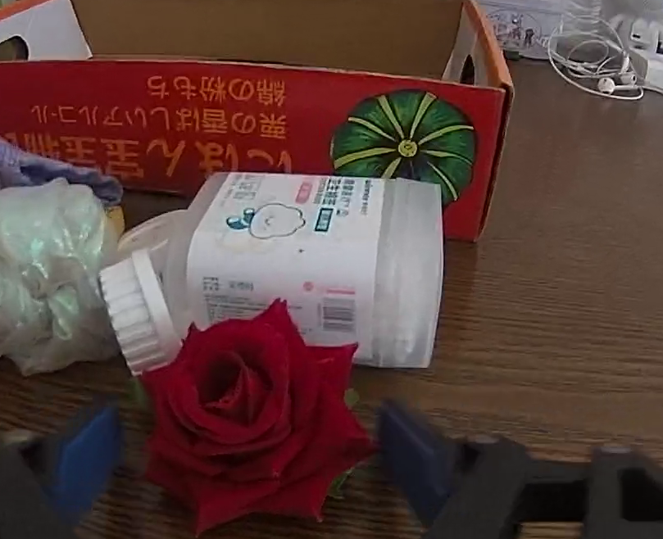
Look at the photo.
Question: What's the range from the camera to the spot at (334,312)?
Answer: approx. 0.173 meters

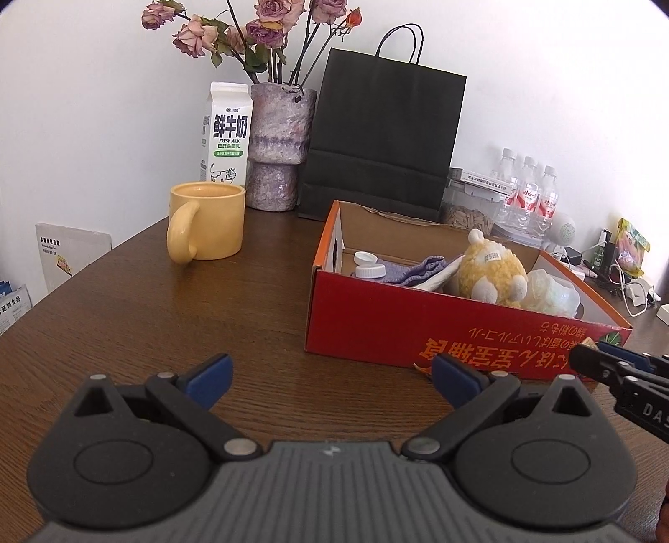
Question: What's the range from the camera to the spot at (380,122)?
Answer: approx. 0.490 meters

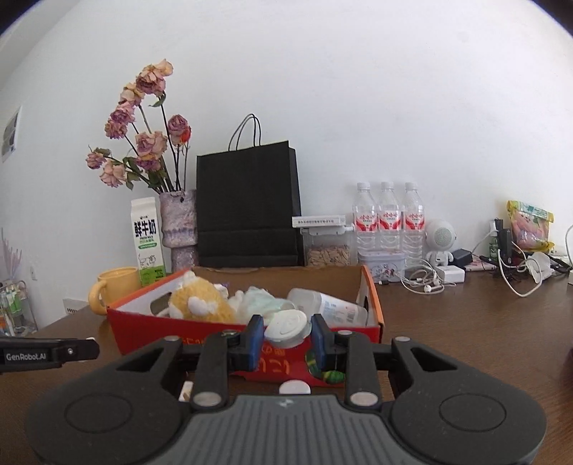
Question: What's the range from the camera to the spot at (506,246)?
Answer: approx. 0.534 meters

